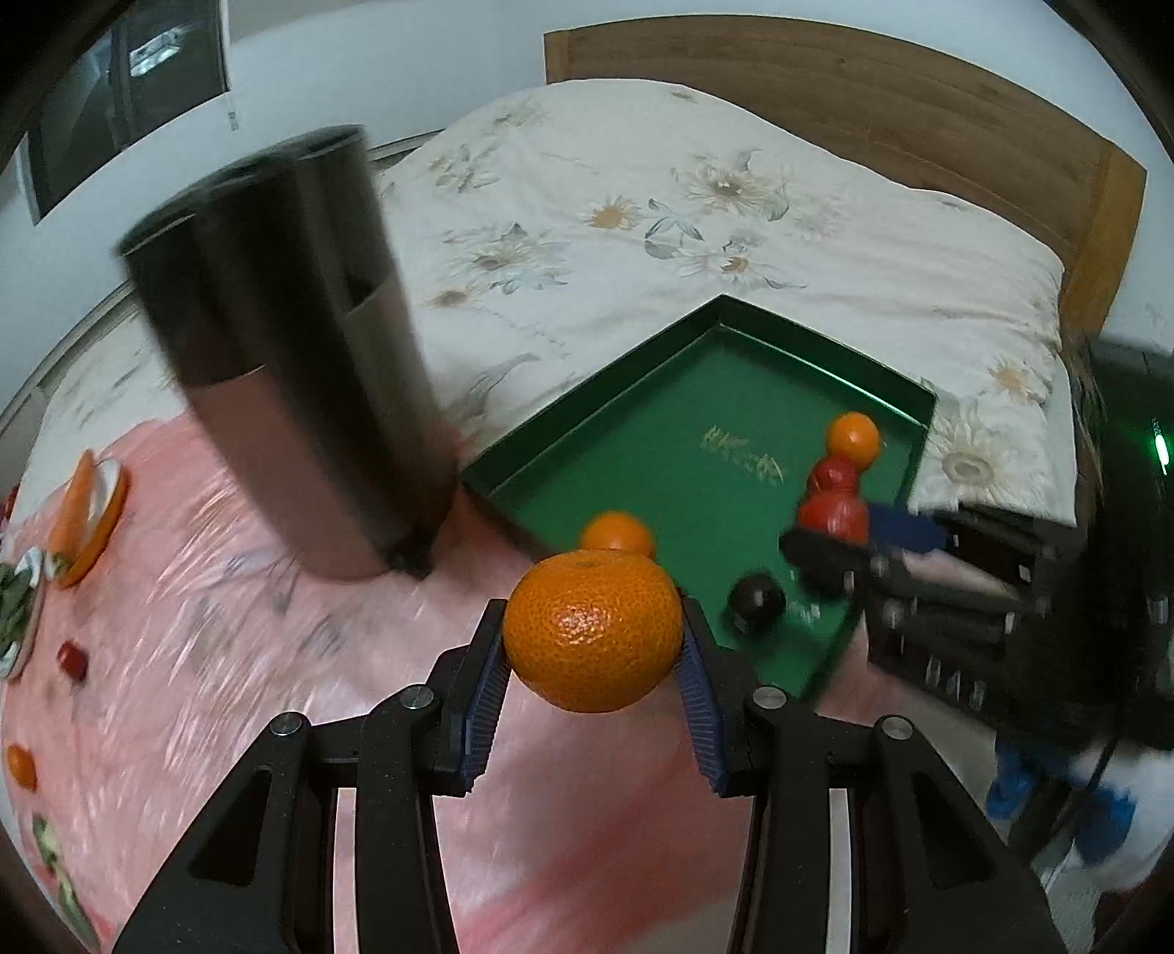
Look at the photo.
Guess how far the green tray is from the lens. I need it in cm. Round it. -> Estimated at 28 cm.
Guess how far the pink cloth is from the lens. I need it in cm. Round it. -> Estimated at 19 cm.
Guess how far the dark round fruit is from the lens. I need it in cm. Round it. -> Estimated at 20 cm.
Guess how far the floral bed quilt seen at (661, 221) is from the lens. I need it in cm. Round it. -> Estimated at 53 cm.
Guess how far the tall dark cylinder is from the lens. I need it in cm. Round it. -> Estimated at 14 cm.
Guess how far the large orange mandarin is from the lens. I need it in cm. Round it. -> Estimated at 9 cm.
For the large orange mandarin, is its width over 8 cm? -> nope
